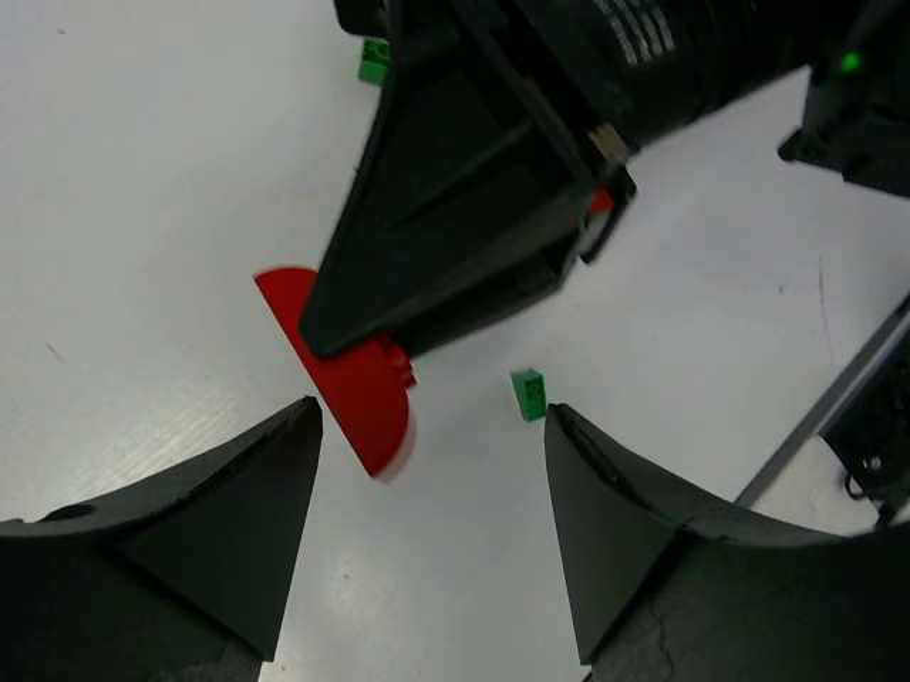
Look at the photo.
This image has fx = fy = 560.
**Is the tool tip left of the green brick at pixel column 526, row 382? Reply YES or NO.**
YES

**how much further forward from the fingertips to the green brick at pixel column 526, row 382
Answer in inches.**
5.7 inches

